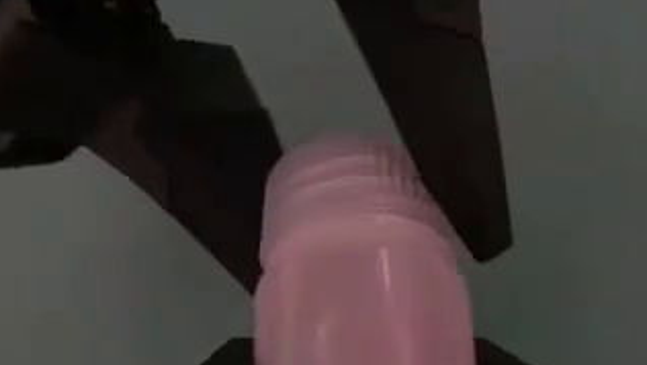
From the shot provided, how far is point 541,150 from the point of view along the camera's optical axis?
0.17m

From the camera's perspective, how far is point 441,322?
0.284 feet

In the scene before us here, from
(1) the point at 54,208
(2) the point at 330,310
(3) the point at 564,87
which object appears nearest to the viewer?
(2) the point at 330,310

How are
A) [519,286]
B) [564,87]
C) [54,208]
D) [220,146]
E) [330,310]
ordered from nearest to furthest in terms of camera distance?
[330,310]
[220,146]
[519,286]
[564,87]
[54,208]

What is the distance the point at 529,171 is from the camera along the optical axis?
0.17 m

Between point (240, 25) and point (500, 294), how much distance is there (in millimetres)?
137

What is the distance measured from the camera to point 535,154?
0.17 metres

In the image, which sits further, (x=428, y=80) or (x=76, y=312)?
(x=76, y=312)

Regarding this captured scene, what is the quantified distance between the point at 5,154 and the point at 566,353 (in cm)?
13.8

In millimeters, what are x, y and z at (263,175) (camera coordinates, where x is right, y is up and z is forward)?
(-11, 1, 124)

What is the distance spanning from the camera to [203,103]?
0.417ft

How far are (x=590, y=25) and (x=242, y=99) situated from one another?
10.3cm

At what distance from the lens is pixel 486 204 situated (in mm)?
101

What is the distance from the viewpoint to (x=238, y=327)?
17.4 cm

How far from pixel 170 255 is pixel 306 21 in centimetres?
9.0

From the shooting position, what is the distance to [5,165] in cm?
16.4

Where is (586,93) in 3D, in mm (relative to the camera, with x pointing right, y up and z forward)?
(67, 22, 175)

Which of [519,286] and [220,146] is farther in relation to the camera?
[519,286]

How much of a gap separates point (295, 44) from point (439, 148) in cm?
13.5

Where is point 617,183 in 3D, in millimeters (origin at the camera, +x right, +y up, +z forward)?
(69, -1, 158)

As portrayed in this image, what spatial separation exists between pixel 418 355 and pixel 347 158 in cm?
3.4

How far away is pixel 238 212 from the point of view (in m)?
0.12
